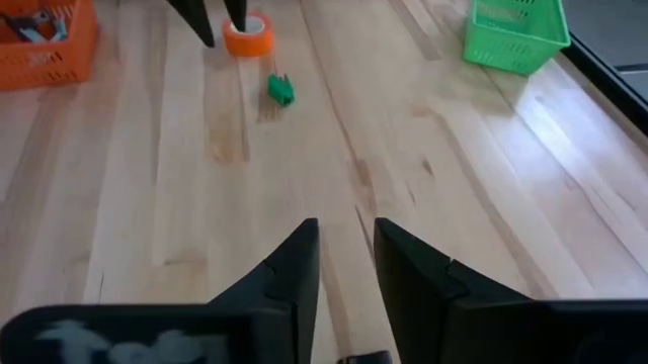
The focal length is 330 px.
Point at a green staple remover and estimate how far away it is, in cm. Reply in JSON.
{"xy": [280, 90], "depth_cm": 35.8}
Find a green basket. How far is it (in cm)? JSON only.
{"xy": [511, 36], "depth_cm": 38.6}
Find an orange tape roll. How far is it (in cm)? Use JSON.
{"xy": [248, 37], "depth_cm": 39.5}
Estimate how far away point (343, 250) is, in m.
0.275
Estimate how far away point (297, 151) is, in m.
0.330
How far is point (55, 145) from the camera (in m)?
0.315
